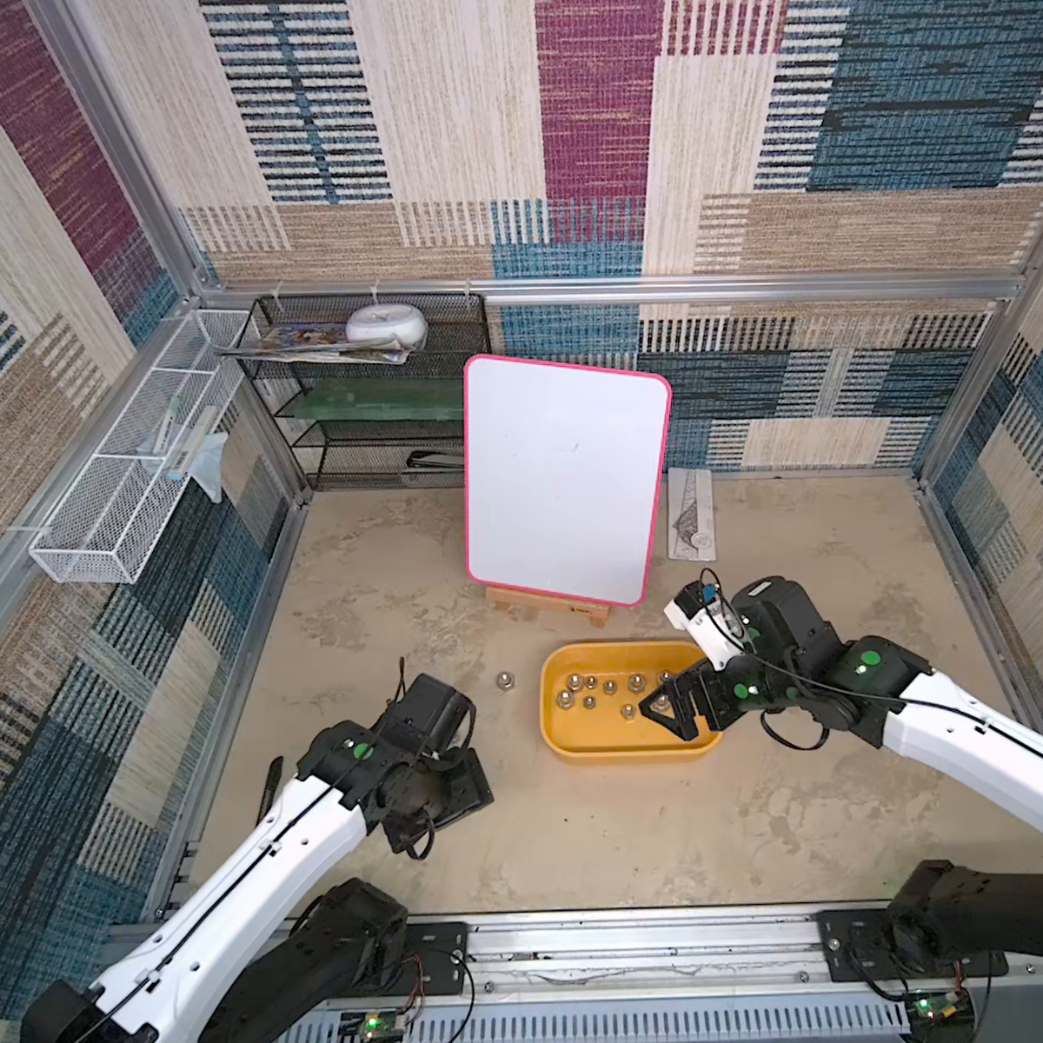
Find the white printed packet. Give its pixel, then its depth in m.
(691, 488), 1.204 m
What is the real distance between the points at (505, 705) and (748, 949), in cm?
42.9
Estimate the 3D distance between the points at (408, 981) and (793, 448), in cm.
101.4
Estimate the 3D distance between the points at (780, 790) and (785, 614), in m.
0.399
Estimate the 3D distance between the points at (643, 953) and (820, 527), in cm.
72.4
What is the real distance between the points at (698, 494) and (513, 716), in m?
0.520
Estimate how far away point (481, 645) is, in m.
1.014
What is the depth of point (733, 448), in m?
1.231
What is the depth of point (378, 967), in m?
0.659
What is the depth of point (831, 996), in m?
0.732
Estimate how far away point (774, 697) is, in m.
0.638
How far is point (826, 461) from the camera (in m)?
1.255
